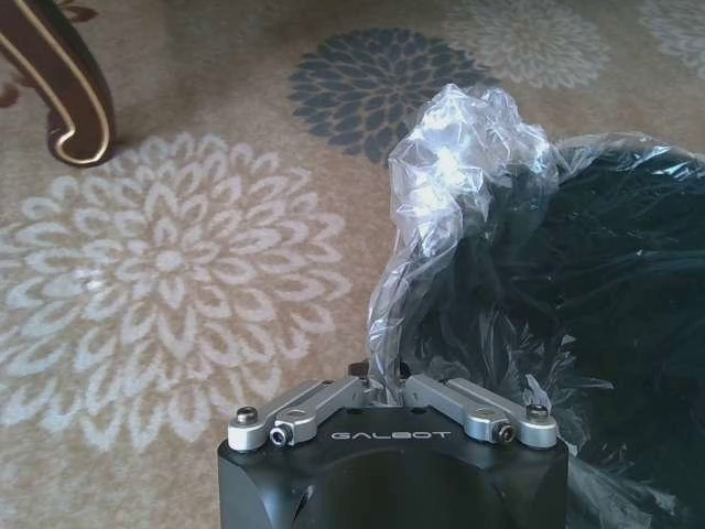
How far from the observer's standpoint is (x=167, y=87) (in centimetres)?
70.5

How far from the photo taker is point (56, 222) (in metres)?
0.557

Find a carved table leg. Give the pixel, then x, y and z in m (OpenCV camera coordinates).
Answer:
(66,99), at (-0.351, -0.208, 0.524)

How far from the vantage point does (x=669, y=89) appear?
813mm

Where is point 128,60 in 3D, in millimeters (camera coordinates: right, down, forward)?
(-385, -358, 732)

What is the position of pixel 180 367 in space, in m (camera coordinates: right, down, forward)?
(-0.191, 0.106, 0.474)

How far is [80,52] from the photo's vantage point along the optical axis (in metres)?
0.505

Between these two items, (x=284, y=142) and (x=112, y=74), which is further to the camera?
(x=112, y=74)

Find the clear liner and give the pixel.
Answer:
(463, 165)

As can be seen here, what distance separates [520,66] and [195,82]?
59.1cm

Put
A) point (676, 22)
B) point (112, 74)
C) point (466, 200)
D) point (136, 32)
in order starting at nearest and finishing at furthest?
point (466, 200) → point (112, 74) → point (136, 32) → point (676, 22)

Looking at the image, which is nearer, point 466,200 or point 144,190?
point 466,200

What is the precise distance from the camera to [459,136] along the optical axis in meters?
0.183

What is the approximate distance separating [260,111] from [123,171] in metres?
0.225

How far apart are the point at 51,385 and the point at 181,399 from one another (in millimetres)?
137

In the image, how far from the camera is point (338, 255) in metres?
0.567

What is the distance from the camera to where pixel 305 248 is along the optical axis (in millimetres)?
568

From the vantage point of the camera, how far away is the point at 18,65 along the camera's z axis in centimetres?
47.9
